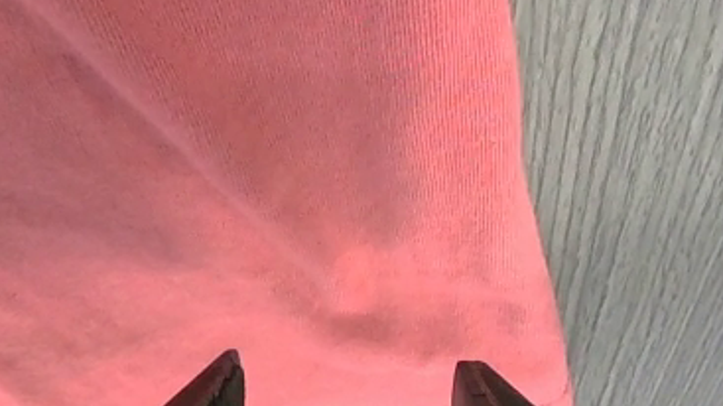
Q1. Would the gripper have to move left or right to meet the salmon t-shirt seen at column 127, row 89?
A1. left

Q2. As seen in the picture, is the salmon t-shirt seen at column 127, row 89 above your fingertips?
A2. yes

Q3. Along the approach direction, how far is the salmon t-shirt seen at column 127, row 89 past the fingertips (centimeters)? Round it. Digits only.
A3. 2

